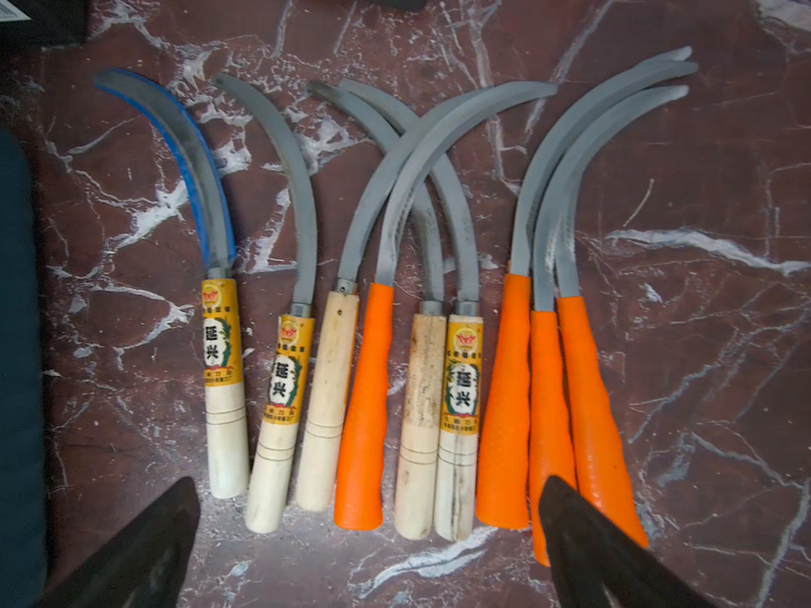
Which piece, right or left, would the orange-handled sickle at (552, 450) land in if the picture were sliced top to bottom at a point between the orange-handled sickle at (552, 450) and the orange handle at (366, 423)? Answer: right
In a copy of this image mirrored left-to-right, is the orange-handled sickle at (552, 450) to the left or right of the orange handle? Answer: left
